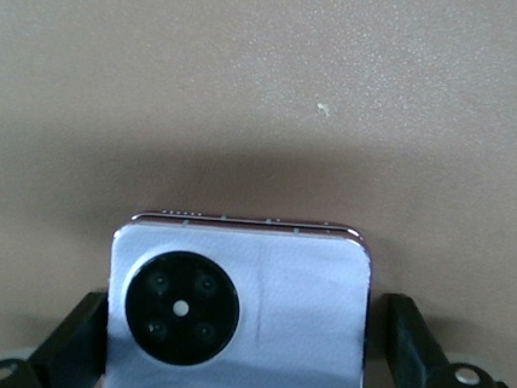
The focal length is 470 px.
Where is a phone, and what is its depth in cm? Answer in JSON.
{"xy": [237, 316], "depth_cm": 12.8}
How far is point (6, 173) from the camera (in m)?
0.146
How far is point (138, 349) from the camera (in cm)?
12.9
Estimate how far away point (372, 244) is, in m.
0.143
